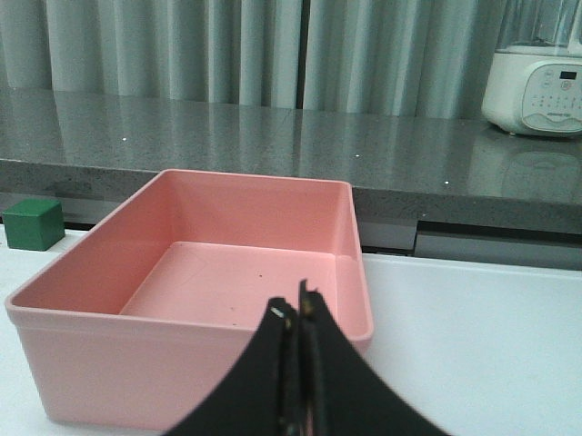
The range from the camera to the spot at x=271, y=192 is 0.568 m.
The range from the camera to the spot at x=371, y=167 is 0.669 m.
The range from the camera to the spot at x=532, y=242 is 0.595 m.
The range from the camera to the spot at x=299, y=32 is 1.108 m.
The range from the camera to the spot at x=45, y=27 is 1.216 m.
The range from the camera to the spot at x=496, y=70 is 0.960 m.
